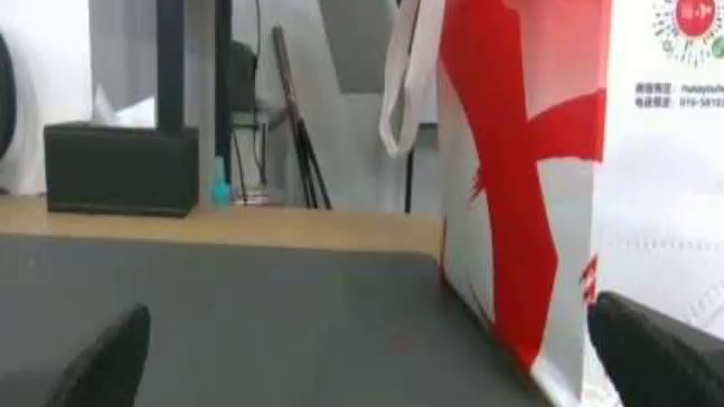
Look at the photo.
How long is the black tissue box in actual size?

Roughly 217 mm.

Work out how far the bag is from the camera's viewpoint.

The depth is 298 mm.

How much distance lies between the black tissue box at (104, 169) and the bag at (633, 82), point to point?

I get 696 mm.

